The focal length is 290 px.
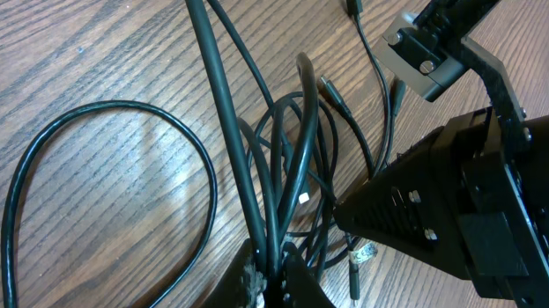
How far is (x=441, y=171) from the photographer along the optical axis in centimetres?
12.7

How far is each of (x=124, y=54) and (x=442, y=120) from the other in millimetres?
317

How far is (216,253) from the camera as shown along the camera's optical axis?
7.61 inches

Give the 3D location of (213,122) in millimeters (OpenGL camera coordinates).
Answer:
(-44, 23, -209)

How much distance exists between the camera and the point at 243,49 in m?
0.228

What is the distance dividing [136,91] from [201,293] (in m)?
0.140

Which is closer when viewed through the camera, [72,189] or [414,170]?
[414,170]

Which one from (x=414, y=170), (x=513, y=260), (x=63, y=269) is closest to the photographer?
(x=513, y=260)

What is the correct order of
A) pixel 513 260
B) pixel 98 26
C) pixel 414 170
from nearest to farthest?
1. pixel 513 260
2. pixel 414 170
3. pixel 98 26

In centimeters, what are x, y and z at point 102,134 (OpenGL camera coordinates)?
(-10.7, 1.2, -17.8)

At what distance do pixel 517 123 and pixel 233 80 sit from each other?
173 mm

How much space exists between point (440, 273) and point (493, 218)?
0.203 metres

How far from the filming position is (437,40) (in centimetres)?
12.1

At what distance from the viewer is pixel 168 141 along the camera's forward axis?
0.634 feet

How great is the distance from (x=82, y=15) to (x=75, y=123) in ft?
0.240

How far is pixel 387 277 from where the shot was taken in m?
0.249

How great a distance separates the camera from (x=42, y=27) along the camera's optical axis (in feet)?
0.570

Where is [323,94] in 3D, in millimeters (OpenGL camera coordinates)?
(43, 52, -252)

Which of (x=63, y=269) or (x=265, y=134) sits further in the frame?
(x=265, y=134)

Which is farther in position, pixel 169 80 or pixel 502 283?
pixel 169 80

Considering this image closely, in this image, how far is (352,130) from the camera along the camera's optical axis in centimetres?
26.1

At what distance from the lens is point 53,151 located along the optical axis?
16.5cm

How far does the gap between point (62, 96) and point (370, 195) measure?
194mm
